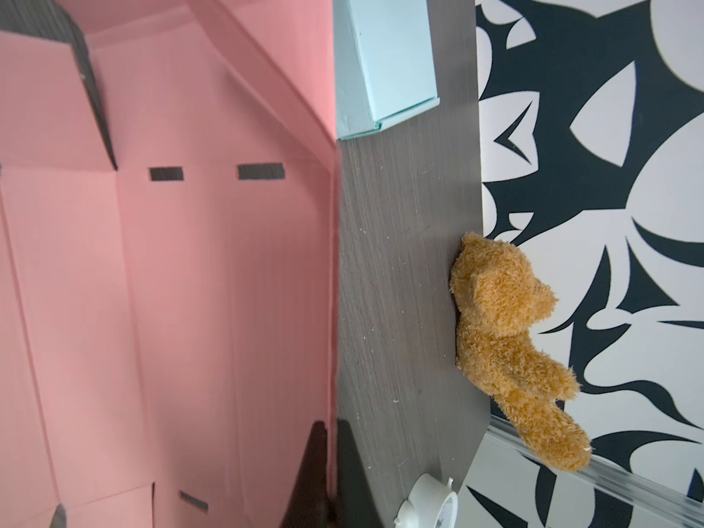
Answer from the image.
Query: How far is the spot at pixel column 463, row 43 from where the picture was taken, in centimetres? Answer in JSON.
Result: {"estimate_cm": 40.7}
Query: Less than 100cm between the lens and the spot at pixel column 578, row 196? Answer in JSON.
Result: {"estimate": true}
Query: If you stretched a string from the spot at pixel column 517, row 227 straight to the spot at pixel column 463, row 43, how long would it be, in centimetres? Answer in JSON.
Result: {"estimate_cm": 29.4}
